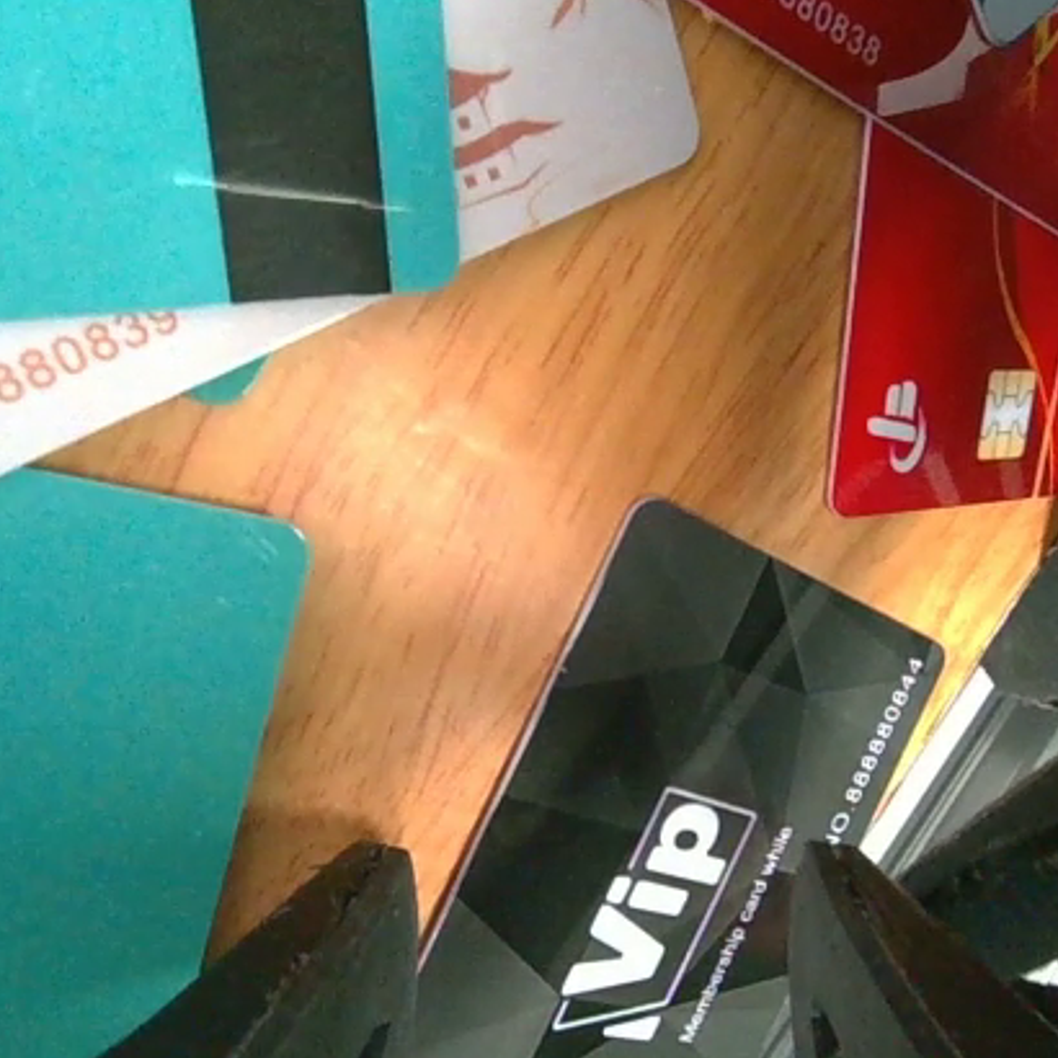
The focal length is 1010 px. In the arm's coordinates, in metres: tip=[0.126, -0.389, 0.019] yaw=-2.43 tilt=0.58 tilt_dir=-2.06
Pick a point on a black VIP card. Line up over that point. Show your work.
Black VIP card: pixel (726, 716)
Going straight down, the gripper lands at: (546, 844)
Offset right in the image ~ 0.023 m
Offset up in the image ~ 0.009 m
Image right, in the arm's axes = (cos(yaw), sin(yaw)) = (cos(-2.43), sin(-2.43)) = (-0.757, -0.653)
Image up, in the arm's axes = (-sin(yaw), cos(yaw)) = (0.653, -0.757)
Move = offset right * image right + offset up * image up = 0.023 * (-0.757, -0.653) + 0.009 * (0.653, -0.757) = (-0.012, -0.022) m
Target = tip + move = (0.126, -0.389) + (-0.012, -0.022) = (0.114, -0.411) m
Distance to move = sqrt((-0.012)**2 + (-0.022)**2) = 0.025 m
Already lined up (within 0.02 m)? 0.025 >= 0.02, so no
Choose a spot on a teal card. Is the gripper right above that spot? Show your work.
Teal card: pixel (27, 685)
Going straight down, the gripper lands at: (546, 844)
Offset right in the image ~ -0.045 m
Offset up in the image ~ 0.026 m
Image right, in the arm's axes = (cos(yaw), sin(yaw)) = (cos(-2.43), sin(-2.43)) = (-0.757, -0.653)
Image up, in the arm's axes = (-sin(yaw), cos(yaw)) = (0.653, -0.757)
Move = offset right * image right + offset up * image up = -0.045 * (-0.757, -0.653) + 0.026 * (0.653, -0.757) = (0.051, 0.010) m
Target = tip + move = (0.126, -0.389) + (0.051, 0.010) = (0.177, -0.379) m
Distance to move = sqrt(0.051**2 + 0.010**2) = 0.052 m
Lined up (within 0.02 m)? 0.052 >= 0.02, so no
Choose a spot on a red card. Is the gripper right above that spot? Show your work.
Red card: pixel (997, 344)
Going straight down, the gripper lands at: (546, 844)
Offset right in the image ~ 0.061 m
Offset up in the image ~ 0.049 m
Image right, in the arm's axes = (cos(yaw), sin(yaw)) = (cos(-2.43), sin(-2.43)) = (-0.757, -0.653)
Image up, in the arm's axes = (-sin(yaw), cos(yaw)) = (0.653, -0.757)
Move = offset right * image right + offset up * image up = 0.061 * (-0.757, -0.653) + 0.049 * (0.653, -0.757) = (-0.014, -0.077) m
Target = tip + move = (0.126, -0.389) + (-0.014, -0.077) = (0.112, -0.466) m
Distance to move = sqrt((-0.014)**2 + (-0.077)**2) = 0.078 m
Lined up (within 0.02 m)? 0.078 >= 0.02, so no
